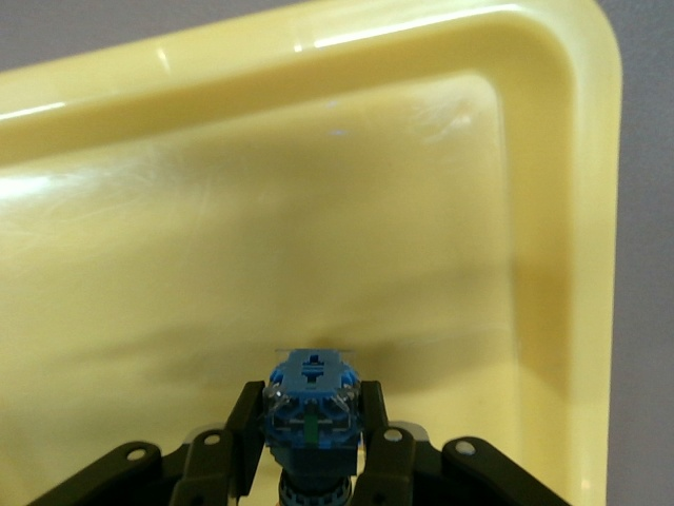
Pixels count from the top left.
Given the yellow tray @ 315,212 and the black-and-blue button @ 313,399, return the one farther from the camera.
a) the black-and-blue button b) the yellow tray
b

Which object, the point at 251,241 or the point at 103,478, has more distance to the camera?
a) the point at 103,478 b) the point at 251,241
b

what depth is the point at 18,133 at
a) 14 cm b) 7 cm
a

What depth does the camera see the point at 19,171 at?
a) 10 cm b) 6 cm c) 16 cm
c

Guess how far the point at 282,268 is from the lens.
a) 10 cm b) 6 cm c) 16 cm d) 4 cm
c

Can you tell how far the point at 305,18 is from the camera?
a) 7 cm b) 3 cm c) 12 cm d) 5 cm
c

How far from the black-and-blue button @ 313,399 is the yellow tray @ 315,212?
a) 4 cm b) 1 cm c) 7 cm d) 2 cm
c

